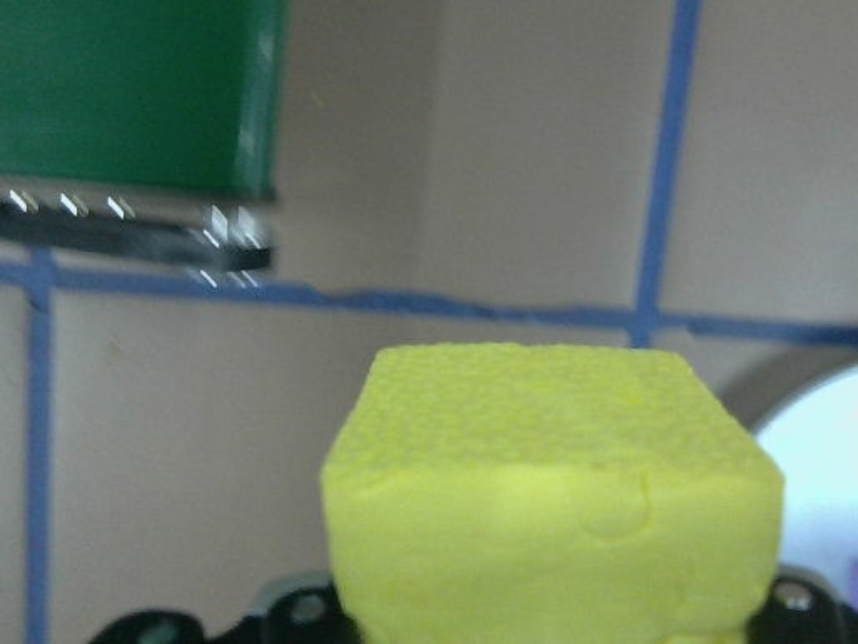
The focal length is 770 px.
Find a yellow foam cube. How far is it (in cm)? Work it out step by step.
Location: (524, 494)
Edge pixels: (324, 493), (780, 493)
Apparent span = 780 - 324 = 456 px
Actual span ≈ 6.1 cm
Distance = focal length * actual span / apparent span = 770 * 6.1 / 456 = 10.3 cm
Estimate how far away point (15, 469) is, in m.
0.319
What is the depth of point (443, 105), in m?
0.298
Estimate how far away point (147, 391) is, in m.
0.315
